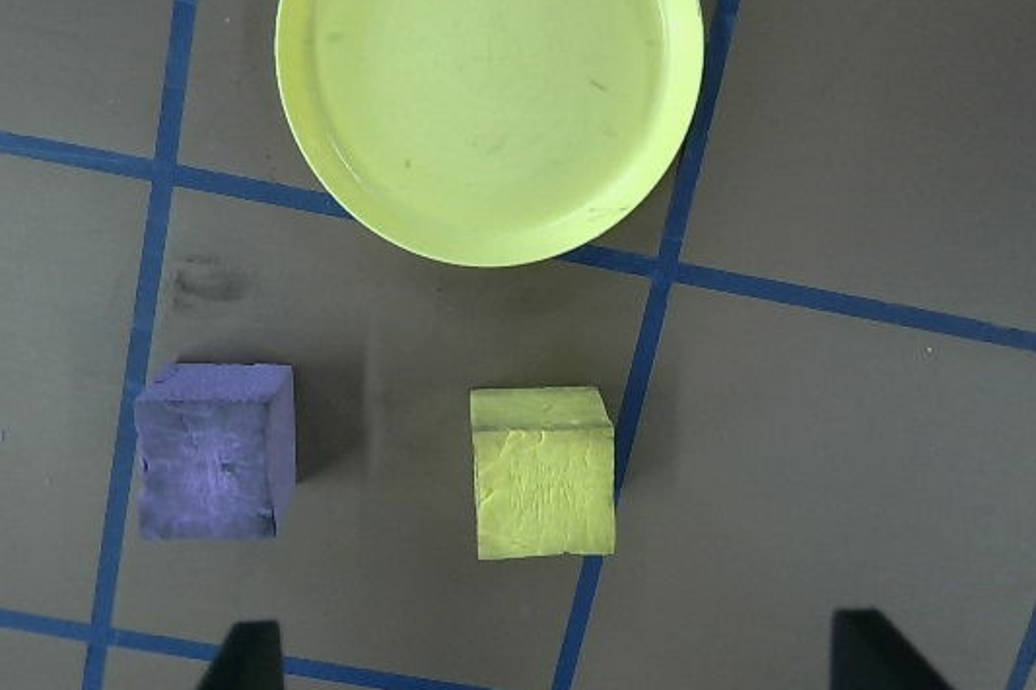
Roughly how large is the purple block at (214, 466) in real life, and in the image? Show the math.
Actual size ~ 7.8 cm
Opposite edges: (214, 366), (214, 537)
Size in the image = 537 - 366 = 171 px
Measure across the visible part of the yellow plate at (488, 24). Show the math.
Actual size ~ 18.4 cm
Opposite edges: (276, 50), (702, 50)
Size in the image = 702 - 276 = 426 px
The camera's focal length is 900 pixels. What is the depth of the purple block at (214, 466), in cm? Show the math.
Depth = focal length * actual size / size in the image = 900 * 7.8 / 171 = 41.1 cm
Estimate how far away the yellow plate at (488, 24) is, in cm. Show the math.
Depth = focal length * actual size / size in the image = 900 * 18.4 / 426 = 38.9 cm
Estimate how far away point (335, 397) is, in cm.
43.5
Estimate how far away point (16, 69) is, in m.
0.401
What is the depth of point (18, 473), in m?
0.438
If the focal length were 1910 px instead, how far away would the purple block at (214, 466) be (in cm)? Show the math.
Depth = focal length * actual size / size in the image = 1910 * 7.8 / 171 = 87.1 cm
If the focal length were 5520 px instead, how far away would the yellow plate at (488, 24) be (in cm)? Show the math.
Depth = focal length * actual size / size in the image = 5520 * 18.4 / 426 = 238.4 cm
